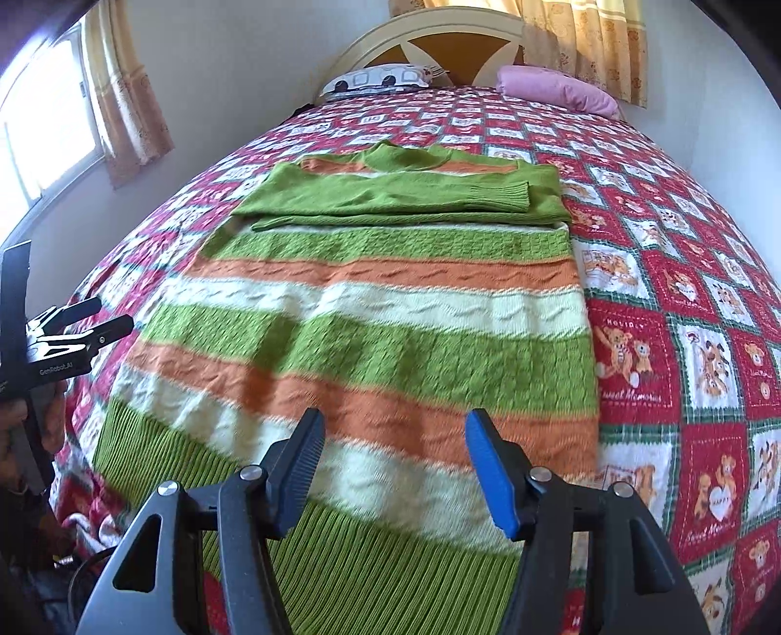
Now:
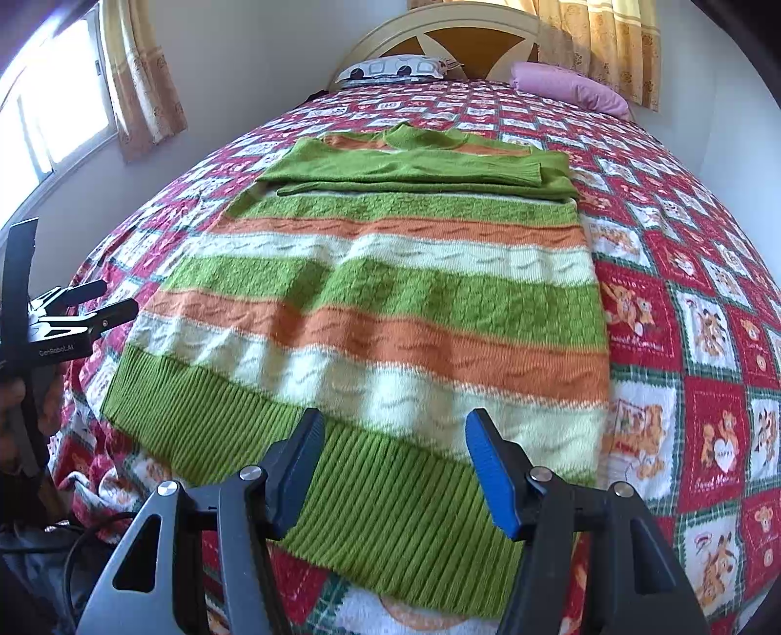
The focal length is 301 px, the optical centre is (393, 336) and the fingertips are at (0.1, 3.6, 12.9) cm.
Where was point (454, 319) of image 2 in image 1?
[427, 388]
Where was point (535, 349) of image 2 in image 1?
[515, 420]
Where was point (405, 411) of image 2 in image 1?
[373, 494]
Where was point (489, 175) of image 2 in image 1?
[472, 201]
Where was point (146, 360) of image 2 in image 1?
[129, 417]
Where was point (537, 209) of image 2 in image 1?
[524, 240]
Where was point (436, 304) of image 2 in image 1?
[407, 371]
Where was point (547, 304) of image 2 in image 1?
[532, 363]
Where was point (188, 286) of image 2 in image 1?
[164, 339]
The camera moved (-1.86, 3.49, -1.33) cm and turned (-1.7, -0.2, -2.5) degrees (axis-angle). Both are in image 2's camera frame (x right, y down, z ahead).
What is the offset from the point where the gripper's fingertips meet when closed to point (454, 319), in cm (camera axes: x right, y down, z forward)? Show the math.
Match in image 1: (427, 388)
Lens distortion: small
Without the rotation = (427, 388) rotated by (1.7, 0.2, 2.5) degrees = (426, 380)
Parallax in y = 380 - 319 = 61 px
Pixels from centre = 380 - 336 = 44 px
Depth = (focal length * move down - pixels from centre * move ahead) / parallax = (301 * 3.49 - 44 * (-1.33)) / 61 = (1050.49 - (-58.52)) / 61 = 1109.01 / 61 = 18.2 cm
Right of the camera = (x - centre x) * depth / focal length = (454 - 393) * 18.2 / 301 = 3.7 cm
Down from the camera = (y - centre y) * depth / focal length = (319 - 336) * 18.2 / 301 = -1.0 cm
Offset = (right, down, depth) - fingertips = (3.7, -1.0, 18.2) - (0.1, 3.6, 12.9) = (3.6, -4.6, 5.3) cm
Would the fingertips close on that exact spot? no
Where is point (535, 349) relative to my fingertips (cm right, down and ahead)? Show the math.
Match in image 1: (515, 420)
Lens distortion: too large to triangulate
Depth by eye ~ 15.7 cm
Right of the camera ~ 8.0 cm
Down from the camera ~ 0.8 cm
Offset = (right, down, depth) - fingertips = (8.0, 0.8, 15.7) - (0.1, 3.6, 12.9) = (7.9, -2.8, 2.8) cm
Would the fingertips close on that exact spot? no
